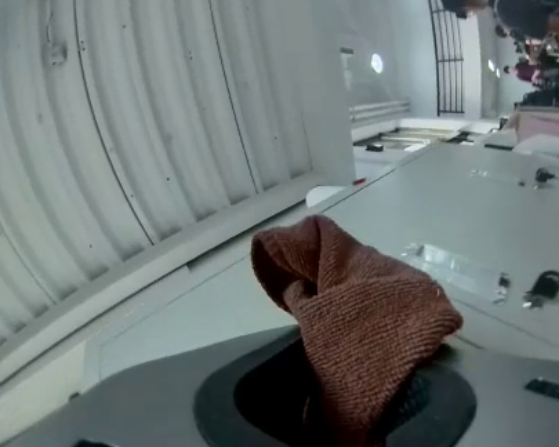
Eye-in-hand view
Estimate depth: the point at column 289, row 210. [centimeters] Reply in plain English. The point at column 289, row 210 has a depth from the camera of 142.5 centimeters.
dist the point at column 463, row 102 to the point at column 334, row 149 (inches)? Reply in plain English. The point at column 463, row 102 and the point at column 334, row 149 are 232.4 inches apart.
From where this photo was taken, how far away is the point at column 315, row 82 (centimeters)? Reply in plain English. Seen from the camera, the point at column 315, row 82 lies at a depth of 118.7 centimeters.
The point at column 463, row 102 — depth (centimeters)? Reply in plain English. The point at column 463, row 102 sits 385.5 centimeters from the camera.
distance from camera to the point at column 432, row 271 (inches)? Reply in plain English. The camera is separated from the point at column 432, row 271 by 6.1 inches.
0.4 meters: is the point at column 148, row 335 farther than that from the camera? no
